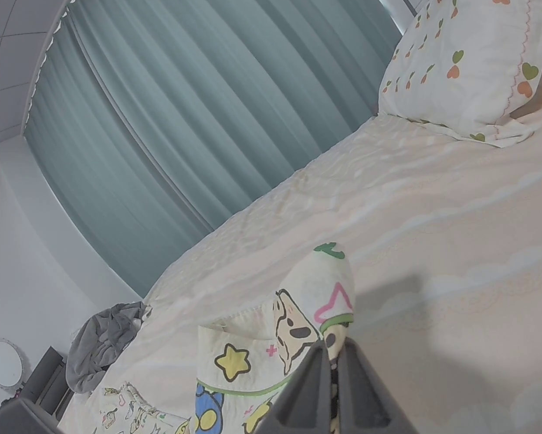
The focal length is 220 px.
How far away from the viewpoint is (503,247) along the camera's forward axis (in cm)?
9.1

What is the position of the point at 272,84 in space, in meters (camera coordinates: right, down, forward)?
(-0.016, -0.720, 1.153)

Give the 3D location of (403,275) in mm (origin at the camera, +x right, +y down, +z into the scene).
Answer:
(92, 42, 137)

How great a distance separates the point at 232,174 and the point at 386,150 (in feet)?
3.917

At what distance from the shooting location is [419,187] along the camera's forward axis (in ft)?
0.677

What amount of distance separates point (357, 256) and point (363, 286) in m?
0.043

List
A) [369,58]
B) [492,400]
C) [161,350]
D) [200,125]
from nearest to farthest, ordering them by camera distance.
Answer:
[492,400] < [161,350] < [369,58] < [200,125]

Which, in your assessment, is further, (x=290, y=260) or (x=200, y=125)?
(x=200, y=125)

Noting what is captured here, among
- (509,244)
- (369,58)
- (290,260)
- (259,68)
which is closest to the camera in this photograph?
(509,244)

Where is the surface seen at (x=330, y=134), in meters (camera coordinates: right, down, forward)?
(0.319, -0.463, 1.186)

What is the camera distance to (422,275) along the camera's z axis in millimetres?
125

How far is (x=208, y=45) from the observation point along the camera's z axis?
3.736 ft

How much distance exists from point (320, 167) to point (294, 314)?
2.034 feet

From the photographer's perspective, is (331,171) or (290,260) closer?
(290,260)

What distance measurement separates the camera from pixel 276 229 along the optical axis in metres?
0.450

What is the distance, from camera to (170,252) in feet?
6.441

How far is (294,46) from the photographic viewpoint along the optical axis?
1.039 metres

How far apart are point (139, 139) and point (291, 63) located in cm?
116.6

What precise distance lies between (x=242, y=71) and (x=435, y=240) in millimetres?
1349

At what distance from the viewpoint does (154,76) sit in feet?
4.272

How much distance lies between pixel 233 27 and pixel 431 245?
4.780ft

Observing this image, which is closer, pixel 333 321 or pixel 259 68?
pixel 333 321

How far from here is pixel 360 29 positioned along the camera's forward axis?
91.3cm
